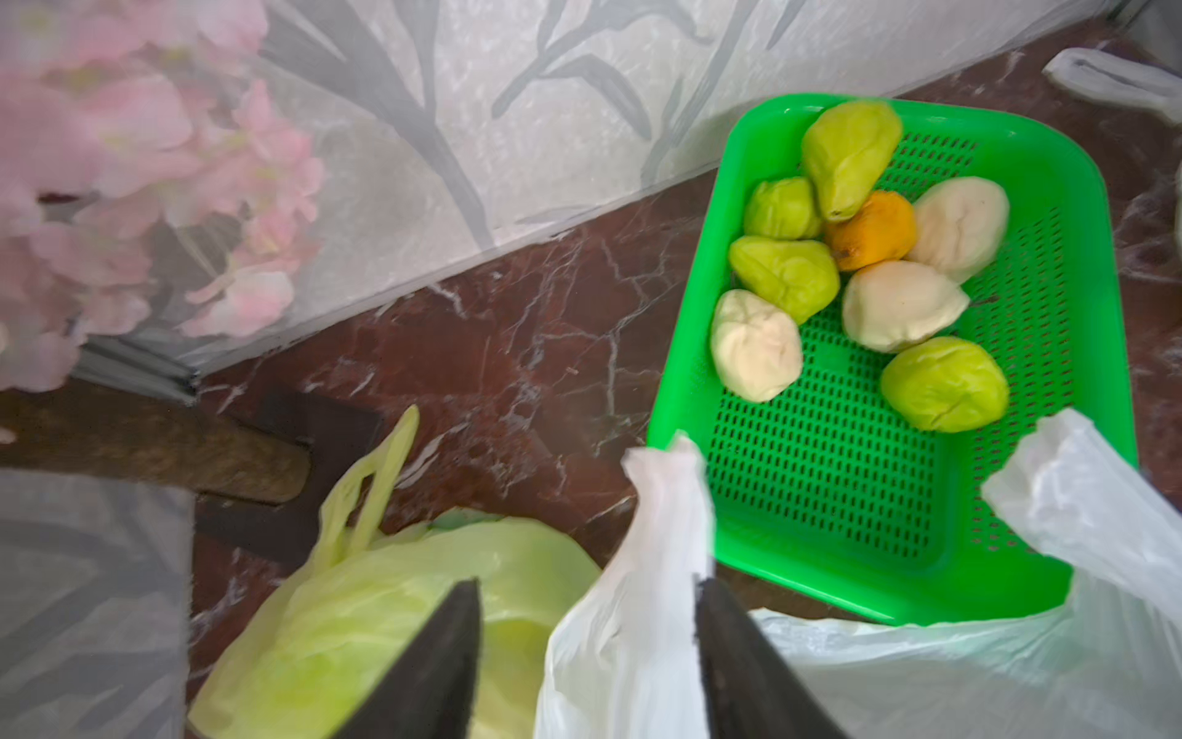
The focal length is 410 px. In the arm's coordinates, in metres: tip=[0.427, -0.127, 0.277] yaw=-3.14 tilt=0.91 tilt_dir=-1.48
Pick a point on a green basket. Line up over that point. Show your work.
Green basket: at (833, 513)
Where the gripper would land: (625, 580)
Offset right in the picture: about 0.169 m
Offset up in the picture: about 0.046 m
Picture right, in the arm's axes = (cos(yaw), sin(yaw)) = (cos(-3.14), sin(-3.14)) = (-1.000, -0.002)
Picture up, in the arm's axes = (-sin(yaw), cos(yaw)) = (0.002, -1.000)
Move = offset right * picture right + offset up * picture up = 0.169 * (-1.000, -0.002) + 0.046 * (0.002, -1.000) = (-0.169, -0.046) m
Goal = tip + move = (0.427, -0.127) + (-0.169, -0.046) = (0.258, -0.173) m
Length of the move = sqrt((-0.169)^2 + (-0.046)^2) = 0.175 m
Lined up to begin with (within 0.02 m)? 0.175 >= 0.02, so no
